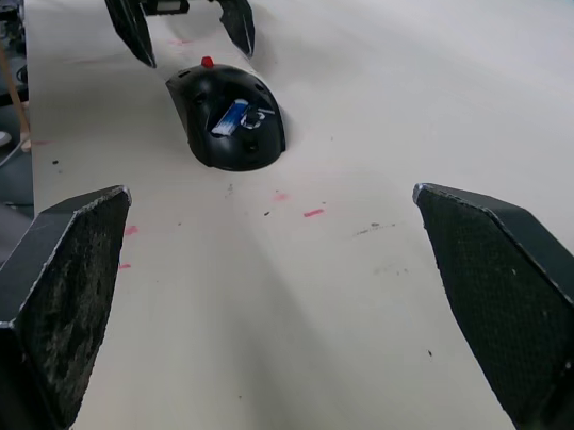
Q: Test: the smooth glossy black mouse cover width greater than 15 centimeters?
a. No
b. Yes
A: a.
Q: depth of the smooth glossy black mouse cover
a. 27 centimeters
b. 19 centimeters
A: a.
